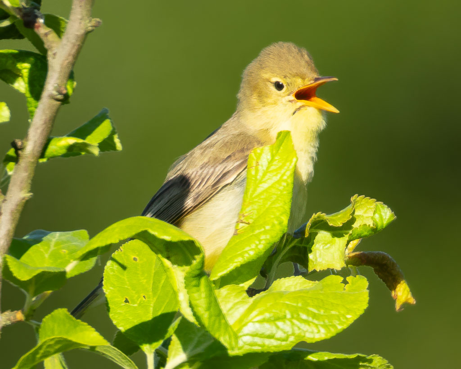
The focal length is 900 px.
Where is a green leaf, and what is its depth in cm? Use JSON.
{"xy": [179, 266], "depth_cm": 30.3}
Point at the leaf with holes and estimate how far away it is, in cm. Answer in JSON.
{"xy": [140, 295], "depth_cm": 31.9}
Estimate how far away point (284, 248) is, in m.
0.38
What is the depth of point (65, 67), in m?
0.31
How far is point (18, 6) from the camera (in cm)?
33.1
